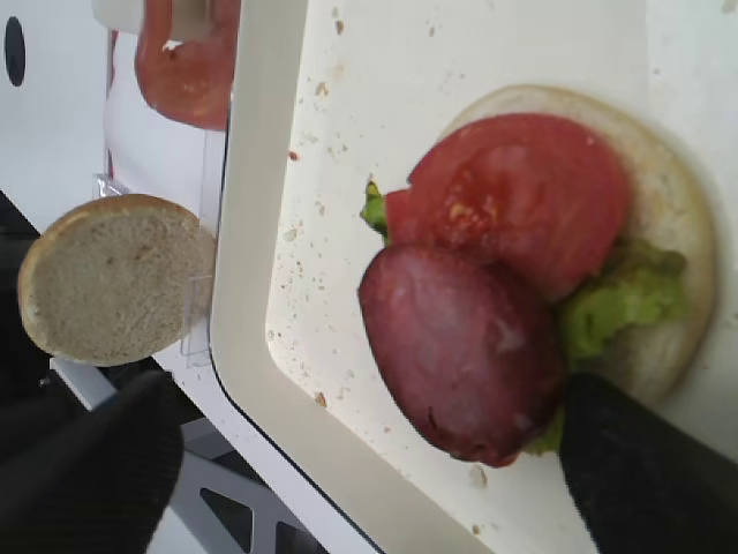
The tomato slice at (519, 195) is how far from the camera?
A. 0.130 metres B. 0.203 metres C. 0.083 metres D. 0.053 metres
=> A.
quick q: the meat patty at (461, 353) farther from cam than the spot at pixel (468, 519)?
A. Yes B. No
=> B.
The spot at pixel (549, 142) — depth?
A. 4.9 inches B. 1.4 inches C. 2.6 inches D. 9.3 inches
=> A.
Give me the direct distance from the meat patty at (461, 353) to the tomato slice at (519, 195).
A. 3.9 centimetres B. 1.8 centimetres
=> A.
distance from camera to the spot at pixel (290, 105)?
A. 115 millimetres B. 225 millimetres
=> B.
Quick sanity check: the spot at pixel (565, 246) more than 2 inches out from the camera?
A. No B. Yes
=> B.
